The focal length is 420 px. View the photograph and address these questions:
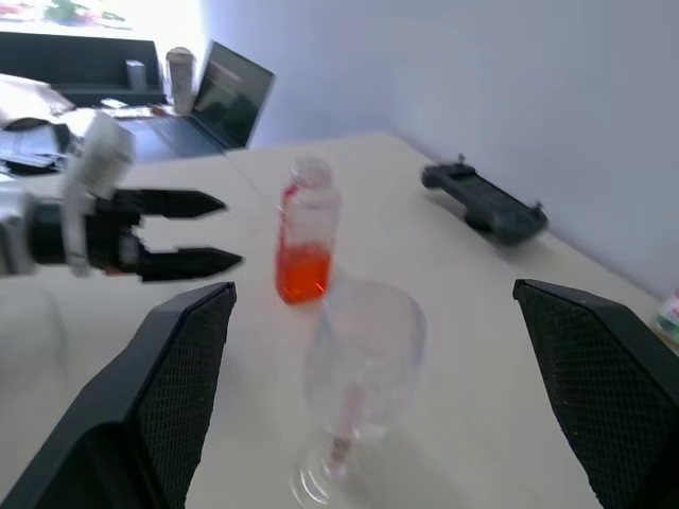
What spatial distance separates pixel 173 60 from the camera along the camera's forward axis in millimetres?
1168

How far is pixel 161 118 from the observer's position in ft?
3.904

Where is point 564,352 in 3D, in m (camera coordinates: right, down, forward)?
(0.046, 0.019, 0.082)

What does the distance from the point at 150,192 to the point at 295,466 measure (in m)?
0.246

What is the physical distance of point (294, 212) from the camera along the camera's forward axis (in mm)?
395

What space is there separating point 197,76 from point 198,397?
4.346ft

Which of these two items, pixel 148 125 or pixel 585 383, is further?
pixel 148 125

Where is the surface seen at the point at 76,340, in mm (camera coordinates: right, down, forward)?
(-243, 80, 391)

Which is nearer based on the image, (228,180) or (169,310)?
(169,310)

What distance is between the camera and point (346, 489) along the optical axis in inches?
12.30

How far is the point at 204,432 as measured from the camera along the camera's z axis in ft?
0.266

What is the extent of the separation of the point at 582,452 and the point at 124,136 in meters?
0.292

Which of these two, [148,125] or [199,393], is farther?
[148,125]

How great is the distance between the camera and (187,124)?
118.0cm

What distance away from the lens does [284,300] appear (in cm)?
46.0

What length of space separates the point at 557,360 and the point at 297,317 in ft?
1.240

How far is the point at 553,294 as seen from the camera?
8.8cm

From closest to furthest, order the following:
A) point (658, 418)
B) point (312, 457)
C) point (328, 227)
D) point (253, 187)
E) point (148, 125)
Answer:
1. point (658, 418)
2. point (312, 457)
3. point (328, 227)
4. point (253, 187)
5. point (148, 125)

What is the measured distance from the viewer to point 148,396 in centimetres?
6.1

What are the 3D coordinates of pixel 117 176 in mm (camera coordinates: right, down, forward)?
(-144, -53, 275)

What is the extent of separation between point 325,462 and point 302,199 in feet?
0.736

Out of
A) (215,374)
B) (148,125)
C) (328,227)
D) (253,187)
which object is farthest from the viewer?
(148,125)

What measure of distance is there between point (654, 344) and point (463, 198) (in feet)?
1.940
